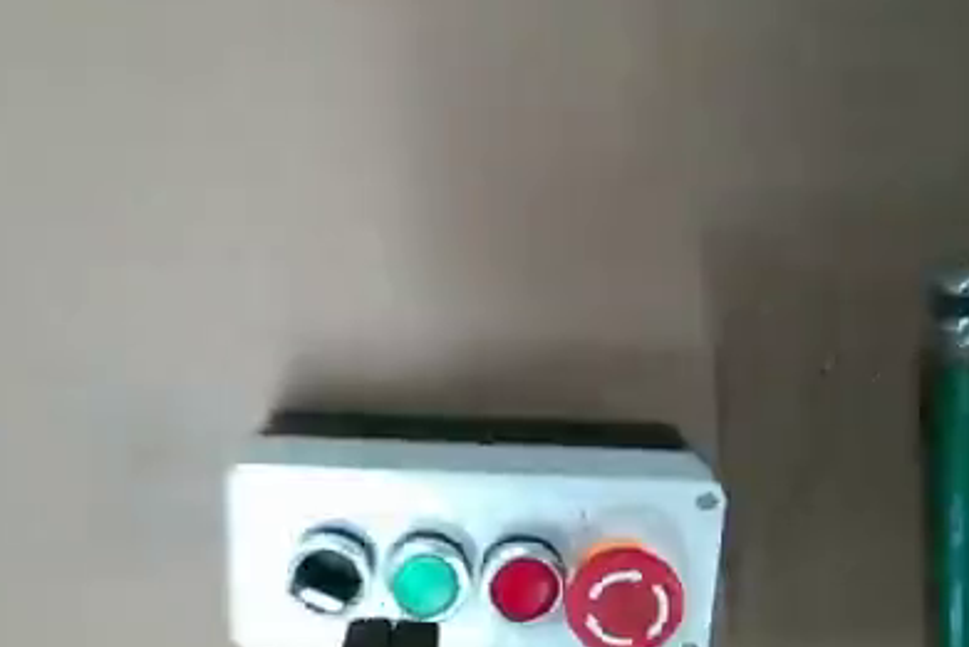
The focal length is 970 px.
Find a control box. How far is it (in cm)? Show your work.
Pixel: (273, 606)
Edges: (226, 526), (721, 550)
Span in pixels = sqrt((721 - 226)**2 + (550 - 526)**2) = 496 px
True span ~ 17.2 cm
Distance = focal length * true span / span in pixels = 970 * 17.2 / 496 = 33.6 cm
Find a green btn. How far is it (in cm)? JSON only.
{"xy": [425, 586], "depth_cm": 32.6}
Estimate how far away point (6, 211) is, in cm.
37.3
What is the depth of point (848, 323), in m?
0.381
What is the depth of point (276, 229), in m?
0.374
